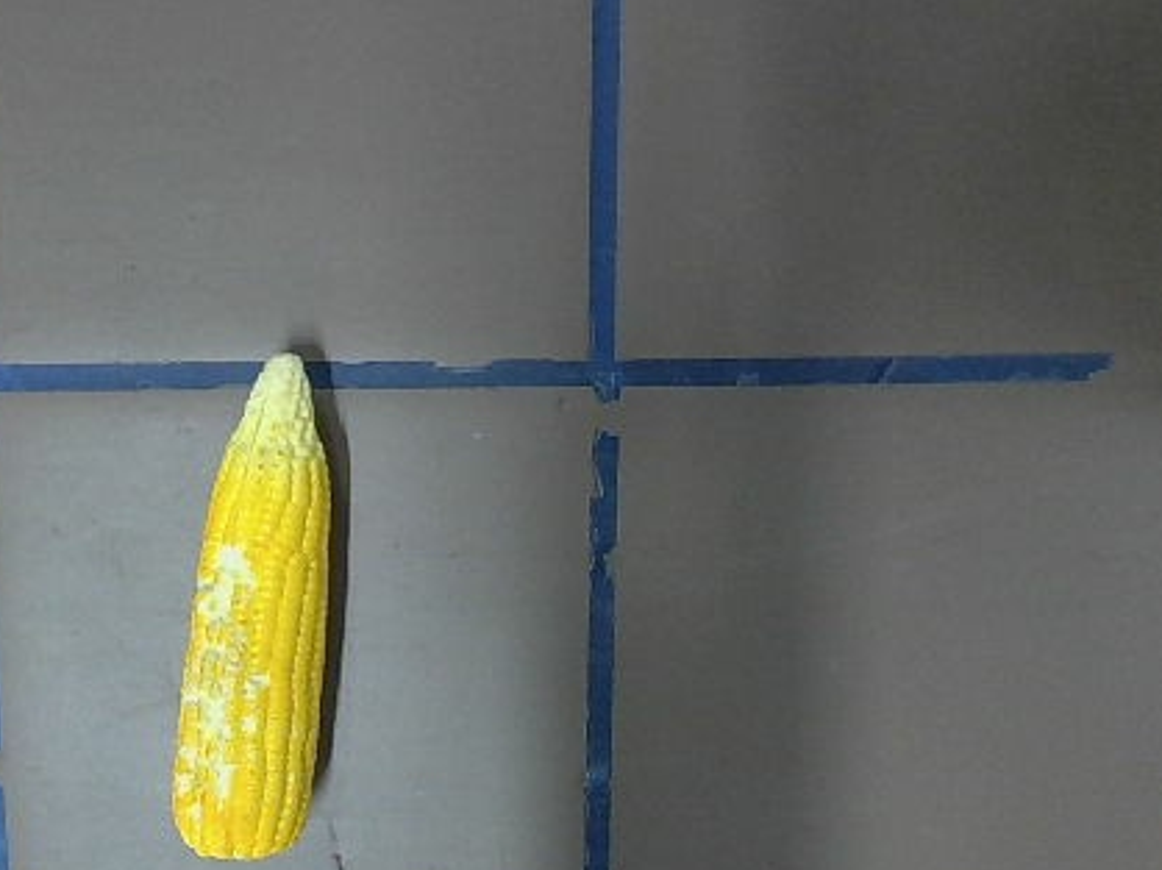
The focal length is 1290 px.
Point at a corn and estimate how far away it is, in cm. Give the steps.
Position in the image: (251, 676)
Endpoints: (235, 857), (285, 353)
Apparent size = √((285 - 235)² + (857 - 353)²) = 506 px
Actual size ≈ 18.7 cm
Depth = focal length · actual size / apparent size = 1290 · 18.7 / 506 = 47.7 cm
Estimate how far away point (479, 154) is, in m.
0.459
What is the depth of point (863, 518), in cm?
47.9
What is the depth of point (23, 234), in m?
0.468
